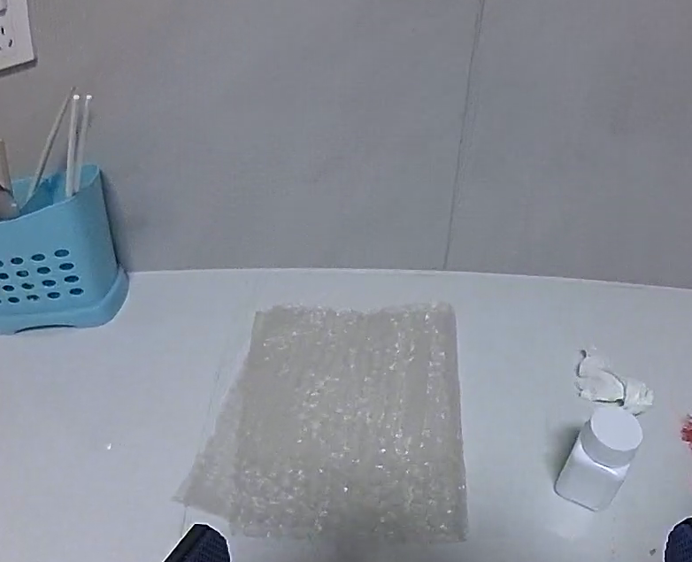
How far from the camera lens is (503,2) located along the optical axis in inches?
14.89

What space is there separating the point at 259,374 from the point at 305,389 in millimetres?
42

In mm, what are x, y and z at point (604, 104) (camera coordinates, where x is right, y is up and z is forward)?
(214, 162, 419)

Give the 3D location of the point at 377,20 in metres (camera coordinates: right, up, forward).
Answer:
(0.016, 0.207, 0.397)

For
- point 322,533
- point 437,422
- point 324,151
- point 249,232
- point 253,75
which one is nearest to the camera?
point 322,533

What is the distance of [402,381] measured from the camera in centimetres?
42.3

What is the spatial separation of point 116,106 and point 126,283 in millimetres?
179

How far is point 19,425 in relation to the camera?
0.39 m

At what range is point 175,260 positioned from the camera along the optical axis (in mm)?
540

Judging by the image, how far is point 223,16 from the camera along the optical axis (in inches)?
15.58

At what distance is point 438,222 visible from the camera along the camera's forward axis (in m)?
0.51

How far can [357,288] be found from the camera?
20.42 inches

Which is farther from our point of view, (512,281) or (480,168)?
(512,281)

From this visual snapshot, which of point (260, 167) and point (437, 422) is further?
point (260, 167)

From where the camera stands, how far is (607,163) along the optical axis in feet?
1.48

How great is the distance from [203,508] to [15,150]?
386 mm

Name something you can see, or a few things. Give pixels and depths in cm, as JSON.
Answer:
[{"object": "white counter", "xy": [7, 528], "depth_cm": 31.7}, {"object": "blue utensil holder", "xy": [38, 263], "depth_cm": 44.1}, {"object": "white pill bottle", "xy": [597, 459], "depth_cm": 29.7}, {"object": "crumpled white tissue", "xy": [613, 382], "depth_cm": 39.6}]

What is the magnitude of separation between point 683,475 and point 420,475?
207 mm
